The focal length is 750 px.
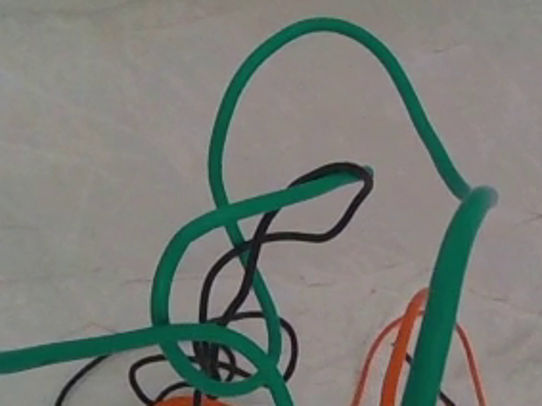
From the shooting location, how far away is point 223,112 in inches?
10.54

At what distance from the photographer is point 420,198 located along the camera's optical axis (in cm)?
27.7

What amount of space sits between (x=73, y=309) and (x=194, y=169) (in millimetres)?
61

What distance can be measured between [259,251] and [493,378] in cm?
9.1

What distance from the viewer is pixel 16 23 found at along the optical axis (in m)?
0.280

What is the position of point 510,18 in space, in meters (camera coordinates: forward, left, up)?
(0.319, -0.105, 0.082)

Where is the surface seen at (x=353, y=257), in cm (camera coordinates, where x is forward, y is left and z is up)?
(26.3, -2.9, -1.9)

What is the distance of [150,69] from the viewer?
28.1 centimetres

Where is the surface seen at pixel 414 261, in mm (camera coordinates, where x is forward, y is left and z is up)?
(266, -52, -21)

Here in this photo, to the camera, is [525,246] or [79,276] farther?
[525,246]

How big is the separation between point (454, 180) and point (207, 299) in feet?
0.333

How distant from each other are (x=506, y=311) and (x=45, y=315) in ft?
0.506

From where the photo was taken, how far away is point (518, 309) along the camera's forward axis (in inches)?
10.40

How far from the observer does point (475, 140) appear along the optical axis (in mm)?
290

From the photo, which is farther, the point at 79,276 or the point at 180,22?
the point at 180,22

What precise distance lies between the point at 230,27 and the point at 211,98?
33 mm

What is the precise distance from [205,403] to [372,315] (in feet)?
0.206

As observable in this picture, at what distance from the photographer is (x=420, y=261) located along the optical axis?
0.267 m

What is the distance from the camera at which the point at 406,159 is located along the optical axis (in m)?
0.282

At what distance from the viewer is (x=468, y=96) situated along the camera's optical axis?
0.979 feet
